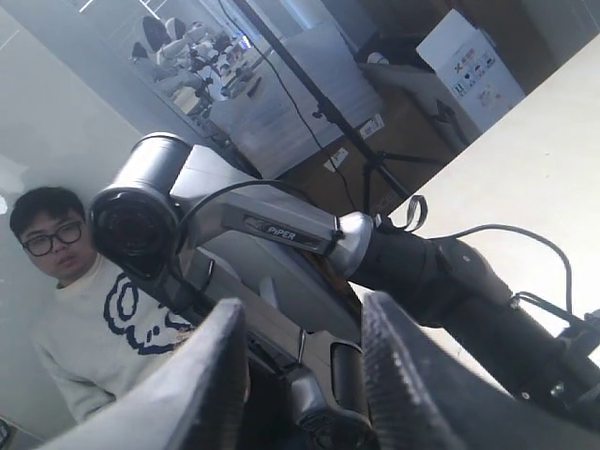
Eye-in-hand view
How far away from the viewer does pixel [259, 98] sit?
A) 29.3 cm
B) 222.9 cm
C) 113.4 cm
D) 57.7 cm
B) 222.9 cm
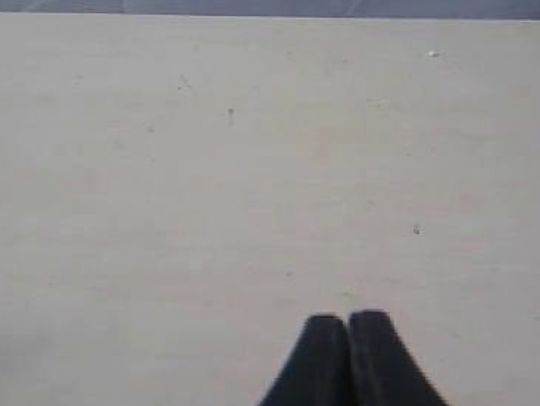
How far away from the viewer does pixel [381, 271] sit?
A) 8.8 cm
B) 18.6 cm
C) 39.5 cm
C) 39.5 cm
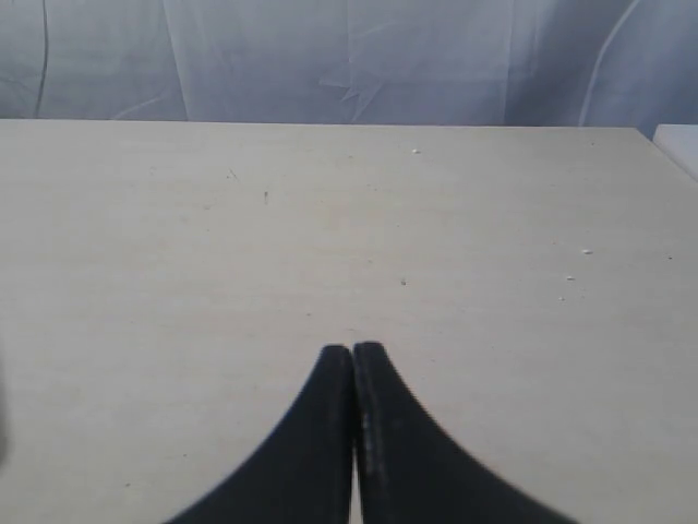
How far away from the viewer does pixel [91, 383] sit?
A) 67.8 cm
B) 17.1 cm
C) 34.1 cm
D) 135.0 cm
C) 34.1 cm
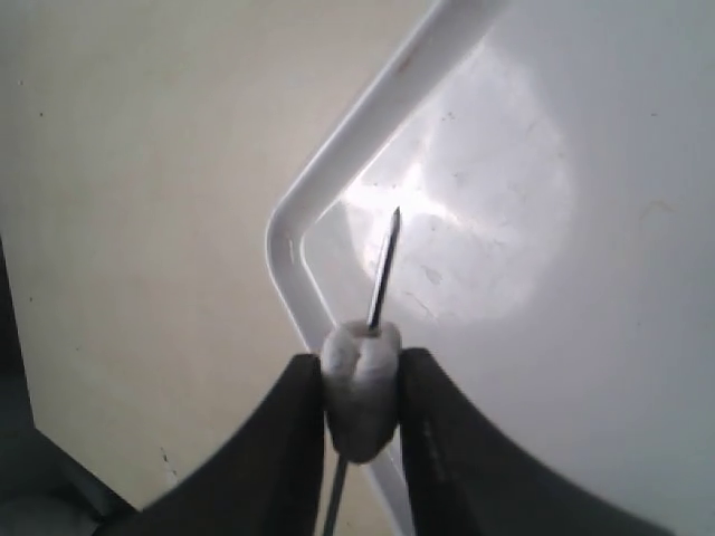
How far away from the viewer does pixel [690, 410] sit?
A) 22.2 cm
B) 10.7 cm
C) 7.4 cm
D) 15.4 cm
D) 15.4 cm
